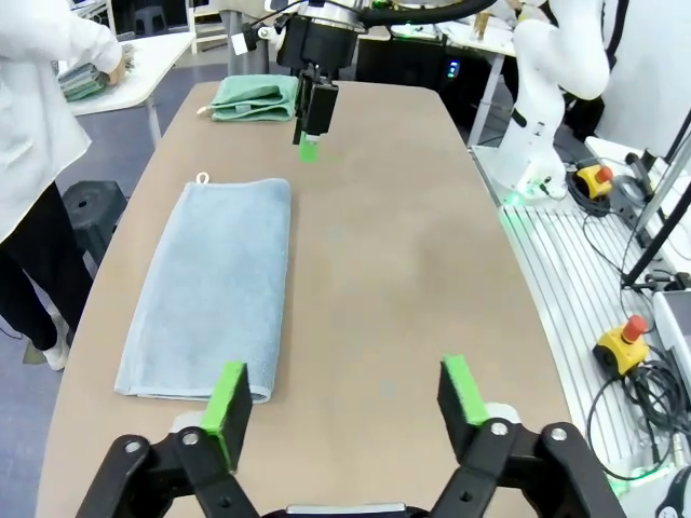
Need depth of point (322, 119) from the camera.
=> ~42.6 centimetres
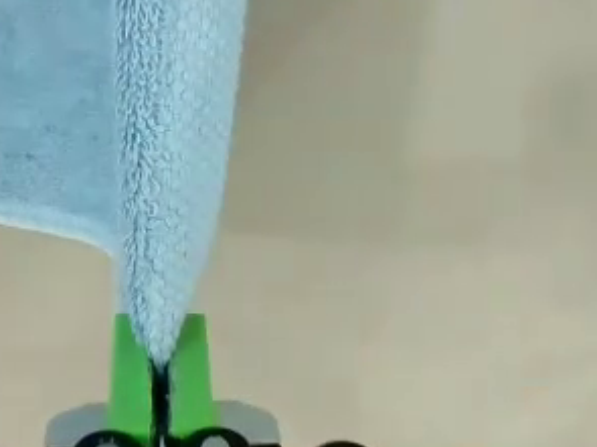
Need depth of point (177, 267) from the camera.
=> ~13.9 centimetres
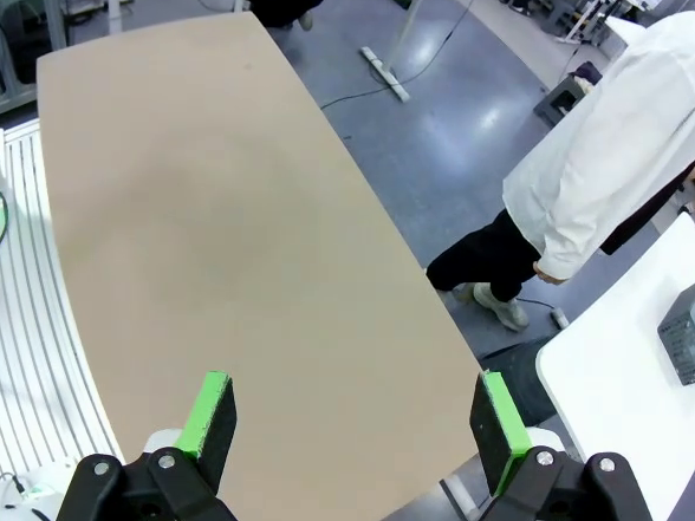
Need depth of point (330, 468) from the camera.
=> ~58.6 centimetres
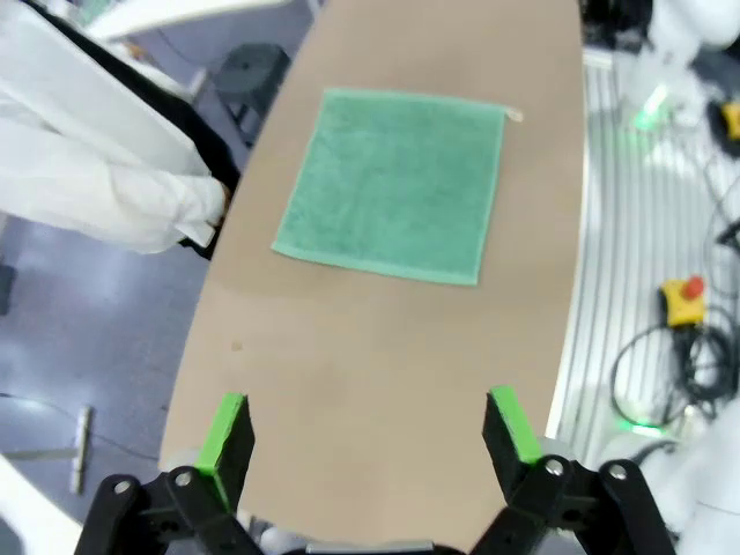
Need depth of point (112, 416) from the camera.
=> ~171.0 centimetres
